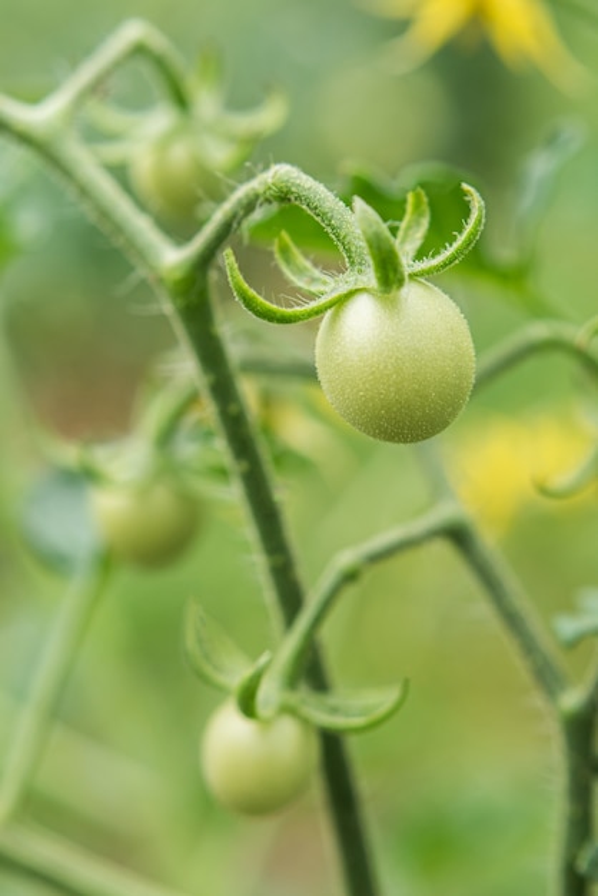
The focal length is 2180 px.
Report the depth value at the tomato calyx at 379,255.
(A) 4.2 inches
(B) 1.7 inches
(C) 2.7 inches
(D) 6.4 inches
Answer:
(D)
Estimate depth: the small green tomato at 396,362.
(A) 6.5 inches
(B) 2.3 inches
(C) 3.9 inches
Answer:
(A)
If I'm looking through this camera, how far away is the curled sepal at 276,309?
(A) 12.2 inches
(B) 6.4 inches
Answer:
(B)
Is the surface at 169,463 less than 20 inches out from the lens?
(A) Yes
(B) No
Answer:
(A)
